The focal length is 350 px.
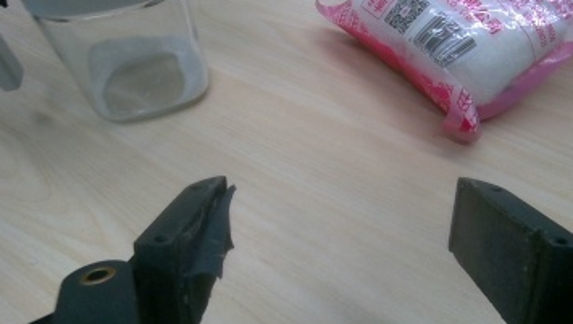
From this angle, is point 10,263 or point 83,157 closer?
point 10,263

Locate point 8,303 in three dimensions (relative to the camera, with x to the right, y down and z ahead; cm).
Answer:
(-12.1, 6.2, 15.7)

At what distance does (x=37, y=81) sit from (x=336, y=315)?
0.26m

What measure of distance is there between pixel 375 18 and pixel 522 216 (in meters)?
0.18

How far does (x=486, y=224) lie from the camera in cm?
8.0

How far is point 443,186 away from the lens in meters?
0.18

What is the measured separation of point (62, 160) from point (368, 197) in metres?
0.17

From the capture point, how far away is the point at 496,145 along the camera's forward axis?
0.19 metres

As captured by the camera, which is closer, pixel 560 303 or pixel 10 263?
pixel 560 303

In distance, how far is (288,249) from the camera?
0.533 ft

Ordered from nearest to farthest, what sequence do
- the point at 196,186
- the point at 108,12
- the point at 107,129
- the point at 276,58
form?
the point at 196,186
the point at 108,12
the point at 107,129
the point at 276,58

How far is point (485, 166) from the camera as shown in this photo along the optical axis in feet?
0.60

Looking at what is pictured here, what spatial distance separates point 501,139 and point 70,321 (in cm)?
21.2

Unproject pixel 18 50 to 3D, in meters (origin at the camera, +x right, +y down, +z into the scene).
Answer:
(-0.206, -0.086, 0.285)

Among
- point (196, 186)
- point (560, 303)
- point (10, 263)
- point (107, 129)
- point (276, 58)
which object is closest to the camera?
point (560, 303)

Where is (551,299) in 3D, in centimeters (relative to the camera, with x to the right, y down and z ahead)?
(5.1, 2.7, 6.4)

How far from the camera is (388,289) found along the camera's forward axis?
146 millimetres

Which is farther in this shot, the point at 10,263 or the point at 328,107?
the point at 328,107

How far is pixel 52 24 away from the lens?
194 mm

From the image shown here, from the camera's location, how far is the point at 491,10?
0.588ft

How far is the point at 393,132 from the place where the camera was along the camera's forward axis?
0.20 metres

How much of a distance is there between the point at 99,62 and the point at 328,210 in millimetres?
158

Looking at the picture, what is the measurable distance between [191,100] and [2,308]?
0.467ft
